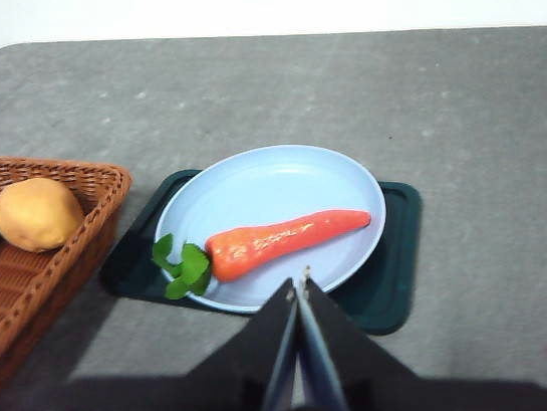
<question>How far back from the lens is the surface at (x=167, y=172)?</question>
<answer>523 mm</answer>
<question>Quick one: depth of the surface at (x=421, y=112)?</question>
<answer>533 mm</answer>
<question>What's the z-distance of the surface at (x=540, y=40) from the camera?</question>
<answer>613 mm</answer>
